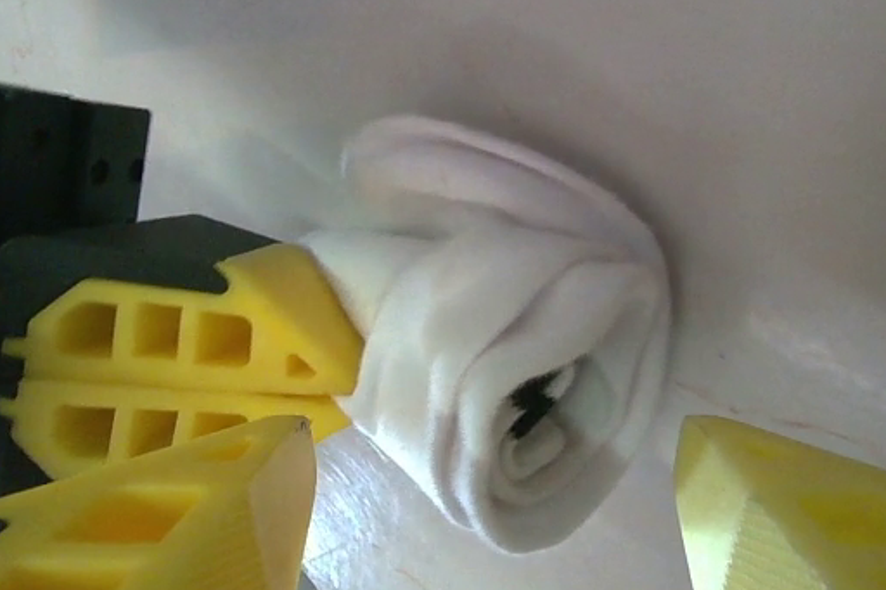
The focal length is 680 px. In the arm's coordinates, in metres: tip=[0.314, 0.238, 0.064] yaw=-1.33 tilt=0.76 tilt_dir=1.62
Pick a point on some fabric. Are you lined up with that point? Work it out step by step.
Fabric: at (507, 289)
Where the gripper would land, going straight down: (652, 339)
Error right in the picture ≈ -0.018 m
Error up in the picture ≈ 0.011 m
Picture right, in the arm's axes = (cos(yaw), sin(yaw)) = (cos(-1.33), sin(-1.33)) = (0.238, -0.971)
Picture up, in the arm's axes = (-sin(yaw), cos(yaw)) = (0.971, 0.238)
Move = error right × picture right + error up × picture up = -0.018 × (0.238, -0.971) + 0.011 × (0.971, 0.238) = (0.006, 0.020) m
Goal = tip + move = (0.314, 0.238) + (0.006, 0.020) = (0.320, 0.258) m
Length of the move = √(0.006² + 0.020²) = 0.021 m
Lined up (within 0.02 m)? 0.021 ≥ 0.02, so no
